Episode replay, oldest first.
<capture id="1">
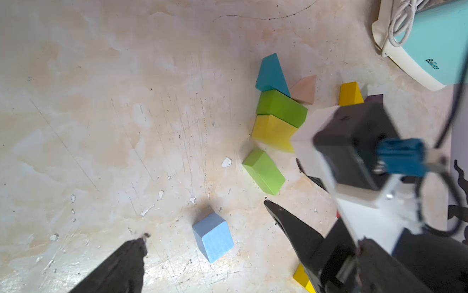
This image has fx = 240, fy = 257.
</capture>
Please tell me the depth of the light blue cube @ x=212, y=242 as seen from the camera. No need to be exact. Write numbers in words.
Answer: Twenty-six centimetres.
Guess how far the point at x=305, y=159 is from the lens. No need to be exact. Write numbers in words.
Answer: Thirteen centimetres.
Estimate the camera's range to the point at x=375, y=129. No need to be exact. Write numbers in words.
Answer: Eleven centimetres.
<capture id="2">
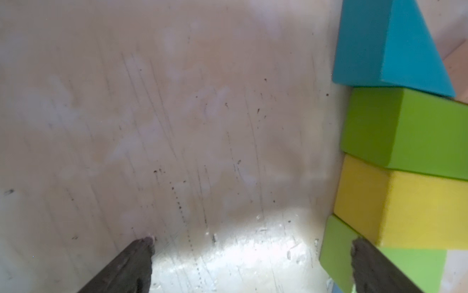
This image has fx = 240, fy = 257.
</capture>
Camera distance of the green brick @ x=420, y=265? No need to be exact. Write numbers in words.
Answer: Eleven centimetres.
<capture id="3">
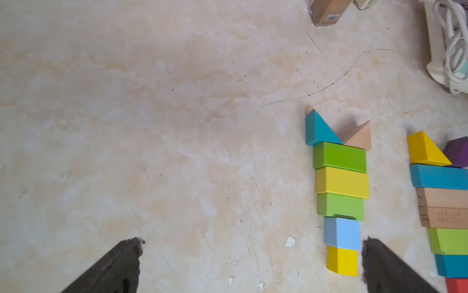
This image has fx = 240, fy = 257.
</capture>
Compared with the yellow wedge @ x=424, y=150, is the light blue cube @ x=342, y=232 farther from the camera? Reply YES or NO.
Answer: NO.
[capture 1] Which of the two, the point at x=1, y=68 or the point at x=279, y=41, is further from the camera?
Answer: The point at x=279, y=41.
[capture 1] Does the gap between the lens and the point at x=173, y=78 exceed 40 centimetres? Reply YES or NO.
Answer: NO.
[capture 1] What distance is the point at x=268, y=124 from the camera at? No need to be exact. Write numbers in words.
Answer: Twenty-eight centimetres.
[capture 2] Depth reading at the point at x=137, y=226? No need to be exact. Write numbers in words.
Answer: Ten centimetres.
